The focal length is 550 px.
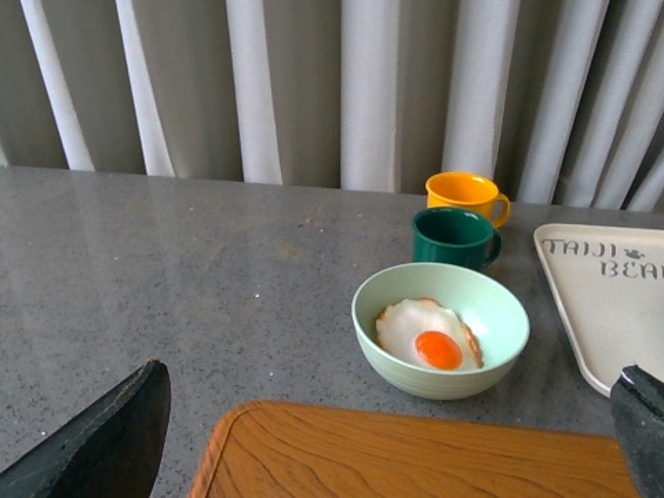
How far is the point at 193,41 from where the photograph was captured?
0.663 m

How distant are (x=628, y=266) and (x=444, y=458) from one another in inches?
13.77

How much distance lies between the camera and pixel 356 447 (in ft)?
1.153

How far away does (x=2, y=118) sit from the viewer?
0.746 meters

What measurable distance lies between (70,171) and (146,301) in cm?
36.1

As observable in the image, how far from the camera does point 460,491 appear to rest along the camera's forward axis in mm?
324

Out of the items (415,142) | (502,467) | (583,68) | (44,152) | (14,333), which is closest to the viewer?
(502,467)

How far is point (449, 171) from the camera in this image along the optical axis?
0.708m

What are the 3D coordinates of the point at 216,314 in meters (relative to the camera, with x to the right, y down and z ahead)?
(-0.103, 0.059, 0.490)

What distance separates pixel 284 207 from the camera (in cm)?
67.4

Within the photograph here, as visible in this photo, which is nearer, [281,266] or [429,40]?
[281,266]

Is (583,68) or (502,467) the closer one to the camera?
(502,467)

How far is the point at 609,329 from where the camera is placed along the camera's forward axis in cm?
48.0

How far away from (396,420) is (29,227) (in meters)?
0.485

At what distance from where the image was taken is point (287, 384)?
0.413 meters

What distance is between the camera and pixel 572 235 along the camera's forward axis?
0.623 meters

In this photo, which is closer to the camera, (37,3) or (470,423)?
(470,423)

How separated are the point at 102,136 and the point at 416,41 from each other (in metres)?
0.427

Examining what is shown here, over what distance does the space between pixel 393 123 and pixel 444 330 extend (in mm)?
305

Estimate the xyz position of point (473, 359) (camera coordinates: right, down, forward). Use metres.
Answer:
(0.110, 0.086, 0.424)

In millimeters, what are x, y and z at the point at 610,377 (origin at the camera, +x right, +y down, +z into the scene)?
(221, 102, 428)

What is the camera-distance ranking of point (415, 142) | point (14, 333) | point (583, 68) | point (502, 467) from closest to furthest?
1. point (502, 467)
2. point (14, 333)
3. point (583, 68)
4. point (415, 142)

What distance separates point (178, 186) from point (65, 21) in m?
0.227
